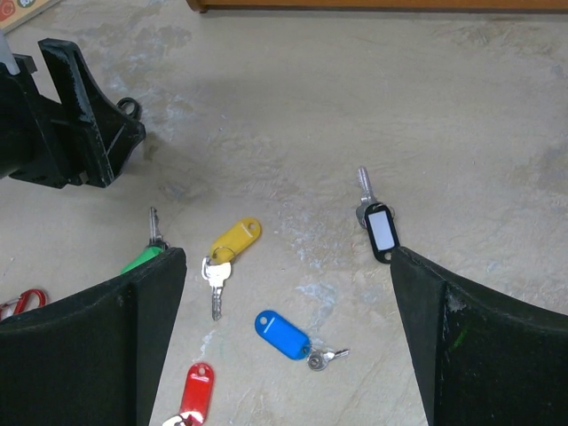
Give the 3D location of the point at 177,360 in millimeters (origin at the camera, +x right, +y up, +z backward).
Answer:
(-92, -117, -283)

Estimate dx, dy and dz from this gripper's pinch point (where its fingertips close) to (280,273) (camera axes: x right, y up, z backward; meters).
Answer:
(-0.007, -0.030, -0.137)

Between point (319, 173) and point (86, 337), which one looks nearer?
point (86, 337)

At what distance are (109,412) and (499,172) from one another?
30.1cm

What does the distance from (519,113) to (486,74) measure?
0.044 meters

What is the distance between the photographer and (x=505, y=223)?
27.1 centimetres

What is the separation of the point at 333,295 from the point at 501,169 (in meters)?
0.171

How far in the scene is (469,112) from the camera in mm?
293

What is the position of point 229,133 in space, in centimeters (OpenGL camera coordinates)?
(-5.5, 7.7, -31.9)

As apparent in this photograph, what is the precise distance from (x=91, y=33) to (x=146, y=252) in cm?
24.9

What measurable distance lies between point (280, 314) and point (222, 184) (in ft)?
0.404

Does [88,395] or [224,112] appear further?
[224,112]

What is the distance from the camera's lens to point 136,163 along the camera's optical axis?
32.6 cm

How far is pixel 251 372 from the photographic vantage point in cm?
27.4

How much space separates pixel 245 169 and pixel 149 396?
22.2 cm

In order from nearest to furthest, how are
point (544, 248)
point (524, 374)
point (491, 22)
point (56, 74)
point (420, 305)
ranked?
point (524, 374) → point (420, 305) → point (56, 74) → point (544, 248) → point (491, 22)

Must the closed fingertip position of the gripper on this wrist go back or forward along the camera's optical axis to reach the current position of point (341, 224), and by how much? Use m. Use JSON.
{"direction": "forward", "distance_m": 0.139}

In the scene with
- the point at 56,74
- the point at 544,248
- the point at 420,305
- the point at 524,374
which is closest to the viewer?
the point at 524,374

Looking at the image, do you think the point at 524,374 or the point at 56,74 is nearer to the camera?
the point at 524,374

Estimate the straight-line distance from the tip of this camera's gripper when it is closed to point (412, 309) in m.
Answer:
0.054

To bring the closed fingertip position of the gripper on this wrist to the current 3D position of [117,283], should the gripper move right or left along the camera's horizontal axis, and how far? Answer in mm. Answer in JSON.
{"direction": "left", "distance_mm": 49}

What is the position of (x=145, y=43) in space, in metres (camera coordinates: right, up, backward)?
(-0.147, 0.177, -0.352)

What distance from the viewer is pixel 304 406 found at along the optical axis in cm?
26.4

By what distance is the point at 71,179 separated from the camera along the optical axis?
24.7 centimetres

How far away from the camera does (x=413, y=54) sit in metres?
0.311

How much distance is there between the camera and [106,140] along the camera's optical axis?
0.267 m

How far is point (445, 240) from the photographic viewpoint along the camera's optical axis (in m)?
0.275
